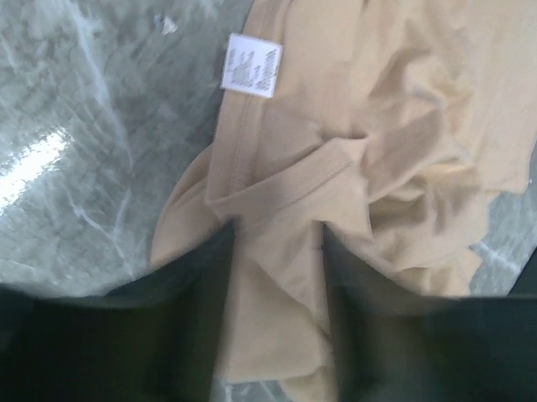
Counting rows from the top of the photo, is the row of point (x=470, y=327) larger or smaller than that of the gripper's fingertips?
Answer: larger
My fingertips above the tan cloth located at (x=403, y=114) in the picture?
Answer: no
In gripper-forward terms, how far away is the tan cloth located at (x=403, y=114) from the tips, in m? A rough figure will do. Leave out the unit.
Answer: 0.13
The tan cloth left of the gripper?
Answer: no
